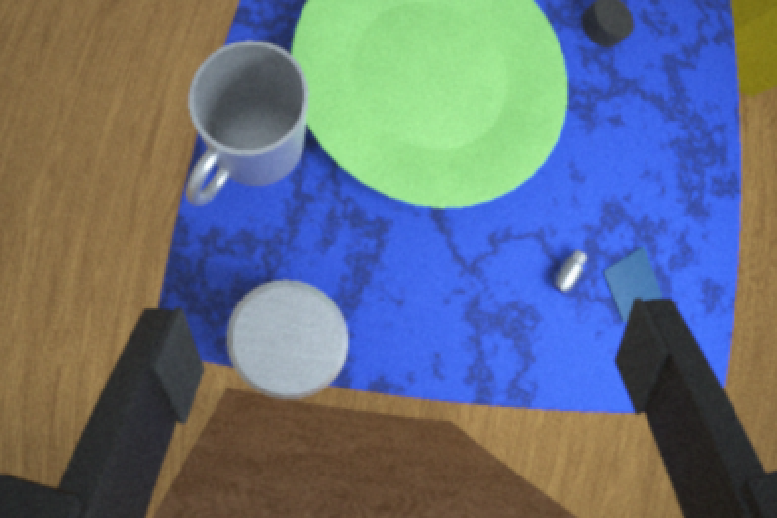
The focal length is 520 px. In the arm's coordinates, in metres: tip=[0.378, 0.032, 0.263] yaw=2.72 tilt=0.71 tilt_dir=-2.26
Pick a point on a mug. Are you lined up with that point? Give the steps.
Mug: at (248, 117)
Where the gripper would land, going straight down: (330, 303)
Gap right in the image ≈ -0.062 m
Gap up in the image ≈ 0.148 m
Image right, in the arm's axes = (cos(yaw), sin(yaw)) = (cos(2.72), sin(2.72)) = (-0.912, 0.409)
Image up, in the arm's axes = (-sin(yaw), cos(yaw)) = (-0.409, -0.912)
Move = gap right × image right + gap up × image up = -0.062 × (-0.912, 0.409) + 0.148 × (-0.409, -0.912) = (-0.004, -0.160) m
New position = tip + move = (0.378, 0.032) + (-0.004, -0.160) = (0.374, -0.128) m
Length of the move = √((-0.004)² + (-0.160)²) = 0.160 m
Lined up (within 0.02 m)? 0.160 ≥ 0.02, so no
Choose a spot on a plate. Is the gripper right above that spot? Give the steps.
Plate: at (431, 76)
Where the gripper would land, going straight down: (330, 303)
Gap right in the image ≈ 0.097 m
Gap up in the image ≈ 0.194 m
Image right, in the arm's axes = (cos(yaw), sin(yaw)) = (cos(2.72), sin(2.72)) = (-0.912, 0.409)
Image up, in the arm's axes = (-sin(yaw), cos(yaw)) = (-0.409, -0.912)
Move = gap right × image right + gap up × image up = 0.097 × (-0.912, 0.409) + 0.194 × (-0.409, -0.912) = (-0.168, -0.137) m
New position = tip + move = (0.378, 0.032) + (-0.168, -0.137) = (0.210, -0.105) m
Length of the move = √((-0.168)² + (-0.137)²) = 0.217 m
Lined up (within 0.02 m)? 0.217 ≥ 0.02, so no
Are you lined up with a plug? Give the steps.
Plug: at (568, 271)
Where the gripper would land, going straight down: (330, 303)
Gap right in the image ≈ 0.213 m
Gap up in the image ≈ 0.016 m
Image right, in the arm's axes = (cos(yaw), sin(yaw)) = (cos(2.72), sin(2.72)) = (-0.912, 0.409)
Image up, in the arm's axes = (-sin(yaw), cos(yaw)) = (-0.409, -0.912)
Move = gap right × image right + gap up × image up = 0.213 × (-0.912, 0.409) + 0.016 × (-0.409, -0.912) = (-0.201, 0.073) m
New position = tip + move = (0.378, 0.032) + (-0.201, 0.073) = (0.177, 0.105) m
Length of the move = √((-0.201)² + 0.073²) = 0.214 m
Lined up (within 0.02 m)? 0.214 ≥ 0.02, so no
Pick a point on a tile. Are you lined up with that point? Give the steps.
Tile: at (631, 281)
Where the gripper would land, going straight down: (330, 303)
Gap right in the image ≈ 0.297 m
Gap up in the image ≈ 0.003 m
Image right, in the arm's axes = (cos(yaw), sin(yaw)) = (cos(2.72), sin(2.72)) = (-0.912, 0.409)
Image up, in the arm's axes = (-sin(yaw), cos(yaw)) = (-0.409, -0.912)
Move = gap right × image right + gap up × image up = 0.297 × (-0.912, 0.409) + 0.003 × (-0.409, -0.912) = (-0.272, 0.119) m
New position = tip + move = (0.378, 0.032) + (-0.272, 0.119) = (0.106, 0.151) m
Length of the move = √((-0.272)² + 0.119²) = 0.297 m
Lined up (within 0.02 m)? 0.297 ≥ 0.02, so no
